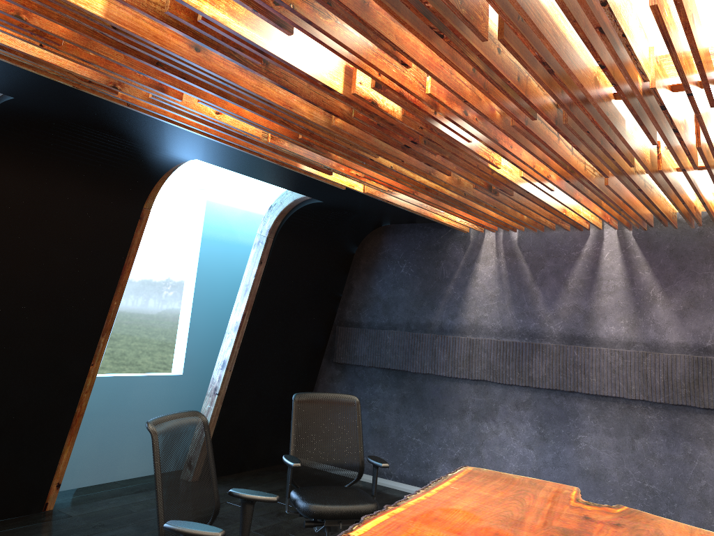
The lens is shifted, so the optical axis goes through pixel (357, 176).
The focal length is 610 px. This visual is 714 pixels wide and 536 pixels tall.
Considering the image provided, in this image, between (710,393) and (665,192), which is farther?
(710,393)

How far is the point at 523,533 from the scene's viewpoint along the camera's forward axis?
10.1 feet

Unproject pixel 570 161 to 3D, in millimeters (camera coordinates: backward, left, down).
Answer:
(-4024, -1402, -96)

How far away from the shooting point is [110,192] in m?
5.20

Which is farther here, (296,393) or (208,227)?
(208,227)

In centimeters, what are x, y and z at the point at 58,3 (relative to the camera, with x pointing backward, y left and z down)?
(-244, 119, -69)

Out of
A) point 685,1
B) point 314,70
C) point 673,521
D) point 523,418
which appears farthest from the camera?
point 523,418

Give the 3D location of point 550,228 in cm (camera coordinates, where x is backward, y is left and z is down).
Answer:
(-643, -203, 55)

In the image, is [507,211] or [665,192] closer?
[665,192]

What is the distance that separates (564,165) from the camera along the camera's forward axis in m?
4.14

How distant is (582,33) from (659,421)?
4771 millimetres

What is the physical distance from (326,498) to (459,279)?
11.0 ft

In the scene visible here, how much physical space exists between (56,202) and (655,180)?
453 centimetres

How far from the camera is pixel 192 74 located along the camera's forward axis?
10.1 feet

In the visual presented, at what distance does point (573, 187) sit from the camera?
463cm

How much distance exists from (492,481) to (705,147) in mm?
2574

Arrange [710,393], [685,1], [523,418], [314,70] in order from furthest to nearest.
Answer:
1. [523,418]
2. [710,393]
3. [314,70]
4. [685,1]

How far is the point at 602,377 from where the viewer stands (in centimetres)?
601

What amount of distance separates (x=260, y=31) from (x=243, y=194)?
5.69 metres

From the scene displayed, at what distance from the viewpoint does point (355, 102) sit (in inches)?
128

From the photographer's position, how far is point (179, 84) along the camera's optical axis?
325 centimetres

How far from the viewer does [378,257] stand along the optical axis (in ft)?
25.8

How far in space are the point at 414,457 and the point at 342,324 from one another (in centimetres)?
182
